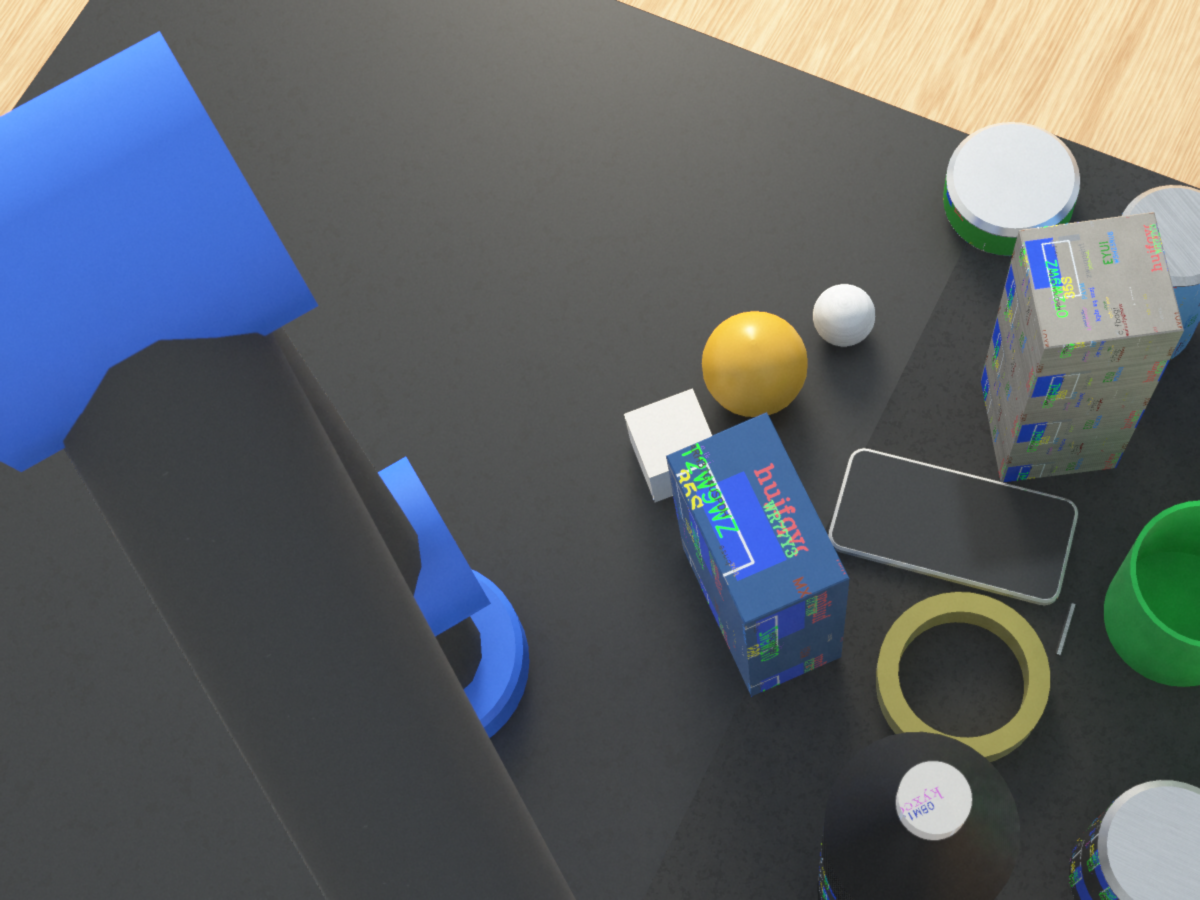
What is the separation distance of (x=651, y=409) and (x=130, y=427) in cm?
62.8

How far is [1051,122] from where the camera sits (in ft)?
6.25

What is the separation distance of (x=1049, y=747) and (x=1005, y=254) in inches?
12.73

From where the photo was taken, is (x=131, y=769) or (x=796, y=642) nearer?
(x=796, y=642)

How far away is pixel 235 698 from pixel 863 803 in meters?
0.35

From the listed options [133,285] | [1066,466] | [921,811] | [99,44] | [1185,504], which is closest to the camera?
[133,285]

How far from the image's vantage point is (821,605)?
931mm

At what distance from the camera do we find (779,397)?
3.538 feet

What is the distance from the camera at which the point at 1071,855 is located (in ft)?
3.27

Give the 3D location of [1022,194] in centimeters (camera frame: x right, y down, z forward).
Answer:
(27.2, -16.5, 112.0)

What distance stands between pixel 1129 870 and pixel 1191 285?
33.4cm

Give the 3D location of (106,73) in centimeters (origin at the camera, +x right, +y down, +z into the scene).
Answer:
(-13.4, -10.2, 47.1)

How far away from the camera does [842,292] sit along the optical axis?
1.11m

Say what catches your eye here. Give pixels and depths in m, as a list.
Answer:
- ball (754, 364): 1.067 m

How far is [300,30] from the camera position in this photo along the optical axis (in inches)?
49.93

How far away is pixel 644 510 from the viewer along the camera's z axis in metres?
1.11

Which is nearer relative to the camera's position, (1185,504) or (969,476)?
(1185,504)

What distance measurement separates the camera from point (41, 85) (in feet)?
4.18
